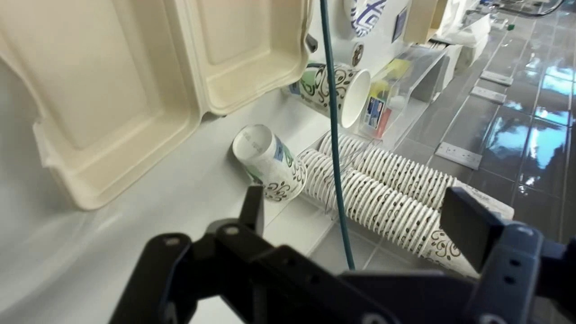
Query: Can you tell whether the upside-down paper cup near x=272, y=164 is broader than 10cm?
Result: No.
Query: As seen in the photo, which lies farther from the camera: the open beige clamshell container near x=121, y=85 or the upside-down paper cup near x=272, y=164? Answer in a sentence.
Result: Comparing the open beige clamshell container near x=121, y=85 with the upside-down paper cup near x=272, y=164, the object at greater depth is the upside-down paper cup.
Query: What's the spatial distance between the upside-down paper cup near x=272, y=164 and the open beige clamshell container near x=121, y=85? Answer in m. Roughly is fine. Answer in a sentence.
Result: The distance separating the upside-down paper cup near x=272, y=164 and the open beige clamshell container near x=121, y=85 is roughly 0.22m.
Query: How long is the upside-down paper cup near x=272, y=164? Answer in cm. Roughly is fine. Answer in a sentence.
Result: The longest visible dimension of the upside-down paper cup near x=272, y=164 is 14cm.
